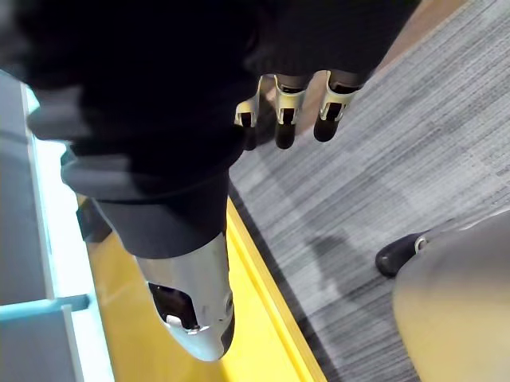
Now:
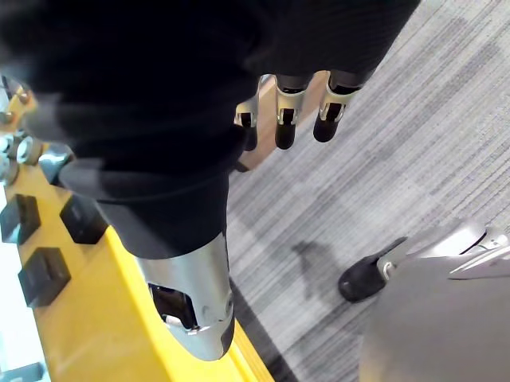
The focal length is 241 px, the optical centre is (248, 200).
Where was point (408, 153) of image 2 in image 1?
[478, 128]
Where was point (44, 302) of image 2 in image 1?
[97, 238]
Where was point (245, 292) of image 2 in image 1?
[278, 255]
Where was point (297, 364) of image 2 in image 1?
[322, 327]
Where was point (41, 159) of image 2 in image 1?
hidden
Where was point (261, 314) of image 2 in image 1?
[291, 277]
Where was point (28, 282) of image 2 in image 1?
[84, 219]
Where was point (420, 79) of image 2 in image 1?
[503, 46]
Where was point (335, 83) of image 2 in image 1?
on the gripper
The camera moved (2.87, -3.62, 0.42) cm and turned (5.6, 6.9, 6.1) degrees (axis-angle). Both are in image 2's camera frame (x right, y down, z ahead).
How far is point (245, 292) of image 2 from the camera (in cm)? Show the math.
Same point in image 1: (278, 255)
Lens distortion: small
With the camera's turn undone = (278, 255) rotated by (-5.6, -6.9, -6.1) degrees = (256, 278)
Shift in y = 278 - 292 = -14 px
Pixels from centre = 278 - 200 = 78 px
Depth = (focal length × move down - pixels from centre × move ahead) / shift = (241 × (-3.62) - 78 × 0.42) / (-14) = (-872.42 - 32.76) / (-14) = -905.18 / (-14) = 64.7 cm
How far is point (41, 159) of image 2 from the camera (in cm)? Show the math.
Same point in image 1: hidden, so can't triangulate
Depth ≈ 64.5 cm
